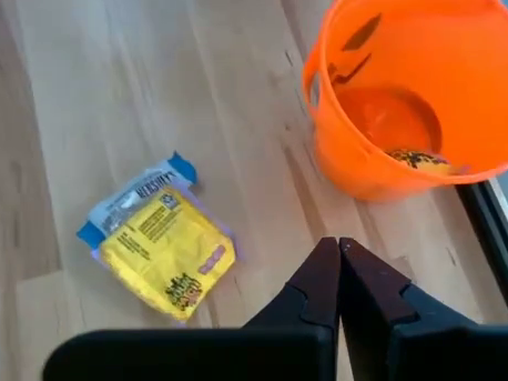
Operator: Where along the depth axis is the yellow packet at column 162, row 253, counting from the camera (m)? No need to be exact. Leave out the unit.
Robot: 0.25
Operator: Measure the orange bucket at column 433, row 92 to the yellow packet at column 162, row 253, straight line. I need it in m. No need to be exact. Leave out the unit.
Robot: 0.25
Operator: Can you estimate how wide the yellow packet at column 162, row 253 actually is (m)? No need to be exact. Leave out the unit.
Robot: 0.07
